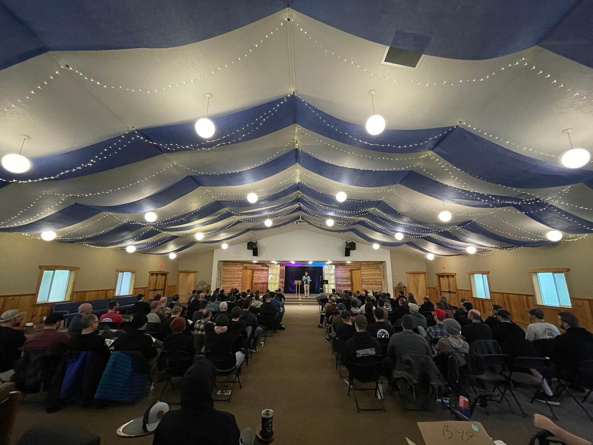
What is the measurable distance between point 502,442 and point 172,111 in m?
4.43

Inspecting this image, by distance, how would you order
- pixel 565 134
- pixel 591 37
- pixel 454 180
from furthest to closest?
pixel 454 180 > pixel 565 134 > pixel 591 37

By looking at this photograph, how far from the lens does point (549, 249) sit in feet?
24.0

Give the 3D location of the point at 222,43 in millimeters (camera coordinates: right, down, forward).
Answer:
(-783, -1899, 2670)

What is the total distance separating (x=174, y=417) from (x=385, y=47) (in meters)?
3.55

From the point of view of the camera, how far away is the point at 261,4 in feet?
6.87

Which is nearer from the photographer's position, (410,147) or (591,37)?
(591,37)

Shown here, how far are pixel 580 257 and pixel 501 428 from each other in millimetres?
6243

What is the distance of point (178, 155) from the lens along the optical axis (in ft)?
15.2

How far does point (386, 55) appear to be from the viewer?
268 centimetres

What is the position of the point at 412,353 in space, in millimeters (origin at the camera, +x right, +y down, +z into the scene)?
(1509, 1708, 3293)

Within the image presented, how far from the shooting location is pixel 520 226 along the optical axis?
6.11 m

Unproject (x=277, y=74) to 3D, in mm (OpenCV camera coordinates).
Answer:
(-243, -1880, 3201)

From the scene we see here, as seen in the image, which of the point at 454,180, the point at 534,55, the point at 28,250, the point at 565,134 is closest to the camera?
the point at 534,55

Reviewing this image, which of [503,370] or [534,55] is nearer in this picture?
[534,55]

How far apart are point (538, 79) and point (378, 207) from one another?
5.15m

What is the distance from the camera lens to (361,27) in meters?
2.07

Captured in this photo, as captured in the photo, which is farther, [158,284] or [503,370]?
[158,284]

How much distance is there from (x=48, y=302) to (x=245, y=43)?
9.42 m

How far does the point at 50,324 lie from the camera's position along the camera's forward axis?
3400 mm

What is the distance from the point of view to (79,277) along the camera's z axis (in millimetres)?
8703

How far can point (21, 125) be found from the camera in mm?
3057

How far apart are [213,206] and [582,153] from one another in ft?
24.7
